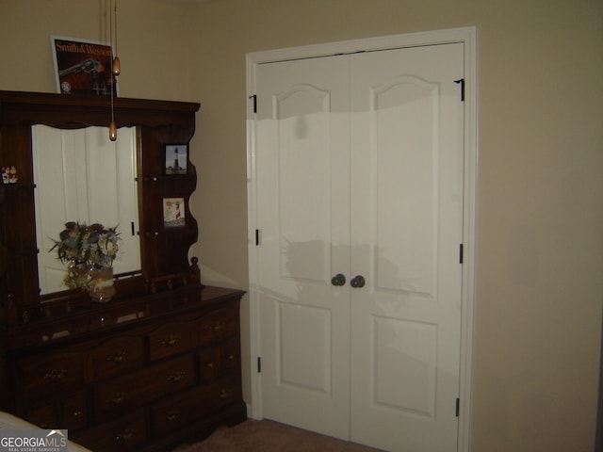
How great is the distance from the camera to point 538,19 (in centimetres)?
247

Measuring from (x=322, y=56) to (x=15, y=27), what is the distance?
1.50 meters

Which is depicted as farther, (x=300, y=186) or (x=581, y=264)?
(x=300, y=186)

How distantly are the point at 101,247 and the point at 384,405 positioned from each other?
1.68m

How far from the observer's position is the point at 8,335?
2426 mm

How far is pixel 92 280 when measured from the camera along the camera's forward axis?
9.14ft

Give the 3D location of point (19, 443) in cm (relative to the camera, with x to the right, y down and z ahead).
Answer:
(-82, 63, 164)

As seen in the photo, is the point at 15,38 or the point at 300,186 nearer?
the point at 15,38

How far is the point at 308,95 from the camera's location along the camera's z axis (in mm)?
3061

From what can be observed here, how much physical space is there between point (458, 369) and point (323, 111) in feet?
4.91

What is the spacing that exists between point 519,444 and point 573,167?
1313 mm

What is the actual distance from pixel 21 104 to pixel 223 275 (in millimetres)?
1462

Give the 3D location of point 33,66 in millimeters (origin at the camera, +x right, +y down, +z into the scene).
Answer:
(-1297, -772, 2725)

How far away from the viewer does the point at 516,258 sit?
8.48 feet

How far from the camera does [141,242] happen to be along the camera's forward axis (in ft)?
10.4

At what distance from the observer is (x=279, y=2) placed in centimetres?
311

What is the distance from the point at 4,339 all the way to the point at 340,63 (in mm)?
2064

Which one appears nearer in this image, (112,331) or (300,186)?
(112,331)

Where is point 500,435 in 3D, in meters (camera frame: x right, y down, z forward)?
(0.95, 1.00, 2.70)

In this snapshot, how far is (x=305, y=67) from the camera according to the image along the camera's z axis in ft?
10.0

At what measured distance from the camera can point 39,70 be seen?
9.01 feet
